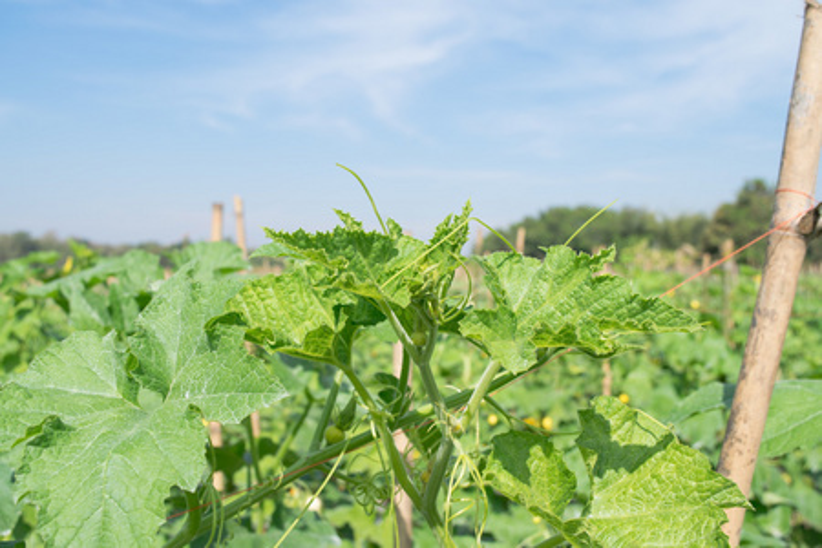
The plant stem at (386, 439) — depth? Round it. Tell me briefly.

Relative to the camera, the plant stem at (386, 439) sits at a depth of 69 centimeters.

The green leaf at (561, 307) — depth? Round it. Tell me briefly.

Relative to the camera, the green leaf at (561, 307) sits at a depth of 67 centimeters.

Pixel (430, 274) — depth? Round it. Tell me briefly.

Relative to the camera, pixel (430, 274) sits at a depth of 66 centimeters.

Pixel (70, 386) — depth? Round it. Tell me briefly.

Relative to the camera, pixel (70, 386) sits at a depth of 71 centimeters.

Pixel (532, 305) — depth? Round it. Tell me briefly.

Relative to the camera, pixel (532, 305) sits at a depth of 67 centimeters.

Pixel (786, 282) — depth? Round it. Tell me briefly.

Relative to the camera, pixel (786, 282) sits at a depth of 84 centimeters.

